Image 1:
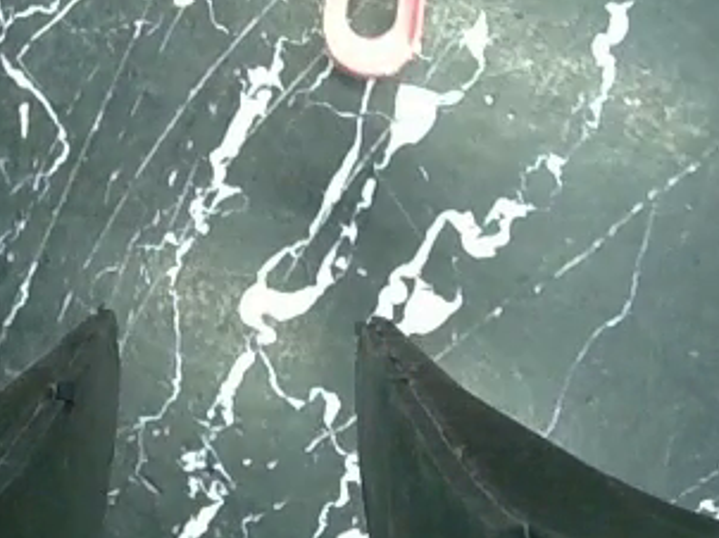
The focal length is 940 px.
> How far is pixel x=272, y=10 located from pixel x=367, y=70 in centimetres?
The vector from pixel x=272, y=10 to pixel x=367, y=70 has a length of 4.9 cm.
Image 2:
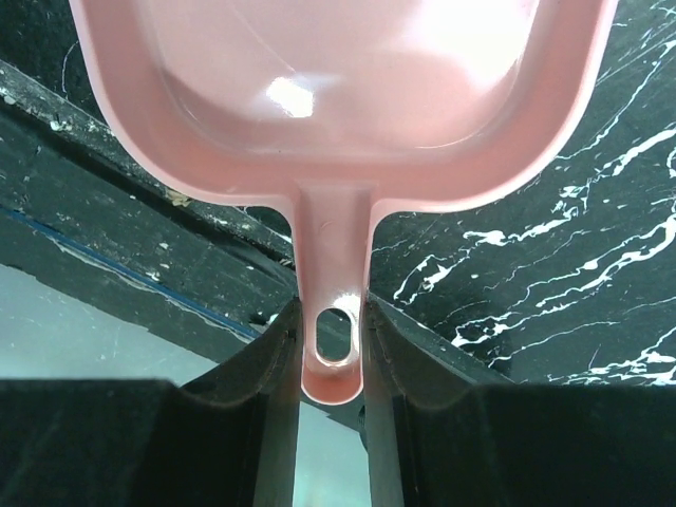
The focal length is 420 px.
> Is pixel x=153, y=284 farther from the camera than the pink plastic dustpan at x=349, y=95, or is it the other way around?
Of pixel x=153, y=284 and the pink plastic dustpan at x=349, y=95, the camera is farther from pixel x=153, y=284.
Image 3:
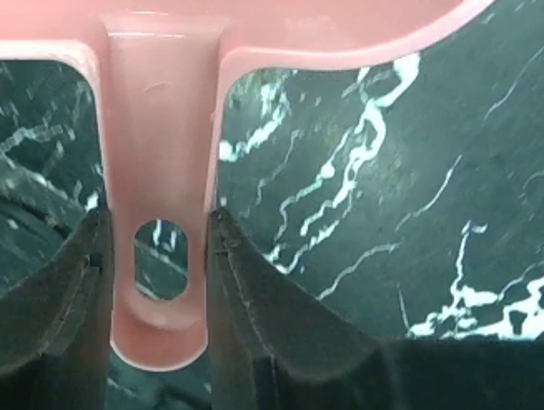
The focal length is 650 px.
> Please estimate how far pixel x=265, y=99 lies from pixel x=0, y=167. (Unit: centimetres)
Pixel x=265, y=99 and pixel x=0, y=167 are 16.4 cm apart.
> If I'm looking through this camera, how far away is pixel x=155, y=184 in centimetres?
Pixel x=155, y=184 sits 14.4 cm from the camera.
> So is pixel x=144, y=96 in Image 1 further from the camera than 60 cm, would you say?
no
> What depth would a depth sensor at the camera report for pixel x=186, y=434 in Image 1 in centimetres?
Looking through the camera, pixel x=186, y=434 in Image 1 is about 31.0 cm away.
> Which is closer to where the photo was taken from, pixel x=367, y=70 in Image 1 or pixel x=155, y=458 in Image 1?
Comparing pixel x=367, y=70 in Image 1 and pixel x=155, y=458 in Image 1, the smaller distance from the camera belongs to pixel x=367, y=70 in Image 1.
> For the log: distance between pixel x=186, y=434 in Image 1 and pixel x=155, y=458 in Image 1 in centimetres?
The distance from pixel x=186, y=434 in Image 1 to pixel x=155, y=458 in Image 1 is 1.4 cm.
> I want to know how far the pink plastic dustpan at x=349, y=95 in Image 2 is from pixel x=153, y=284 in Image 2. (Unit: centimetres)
The Euclidean distance from the pink plastic dustpan at x=349, y=95 in Image 2 to pixel x=153, y=284 in Image 2 measures 19.8 cm.
